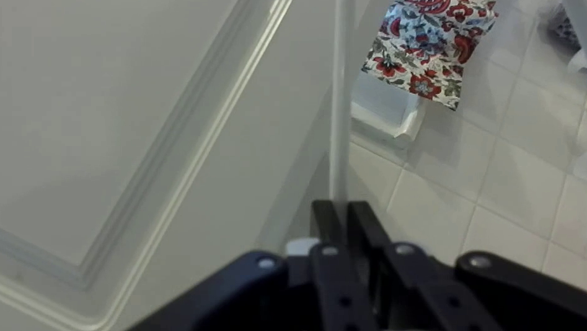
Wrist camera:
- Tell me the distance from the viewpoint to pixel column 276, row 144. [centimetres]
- 27.1 cm
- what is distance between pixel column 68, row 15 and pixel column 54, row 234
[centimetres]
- 13.2 cm
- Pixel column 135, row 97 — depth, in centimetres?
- 26.2 cm
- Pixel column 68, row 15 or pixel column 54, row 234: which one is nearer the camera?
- pixel column 54, row 234
